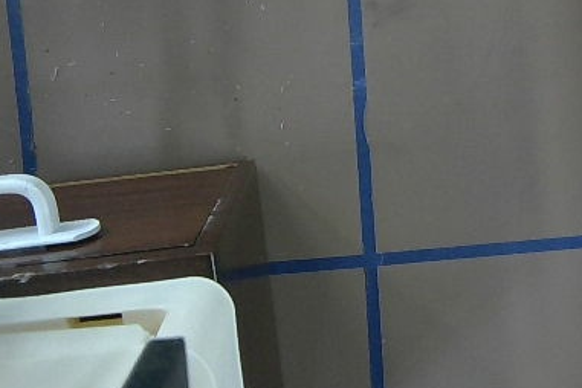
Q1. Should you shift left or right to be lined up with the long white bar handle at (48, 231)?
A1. The long white bar handle at (48, 231)? left.

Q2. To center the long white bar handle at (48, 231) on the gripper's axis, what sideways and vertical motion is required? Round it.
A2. You'd move 17 centimetres left and 3 centimetres down.

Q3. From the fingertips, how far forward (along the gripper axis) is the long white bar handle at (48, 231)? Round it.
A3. That'd be 20 centimetres.

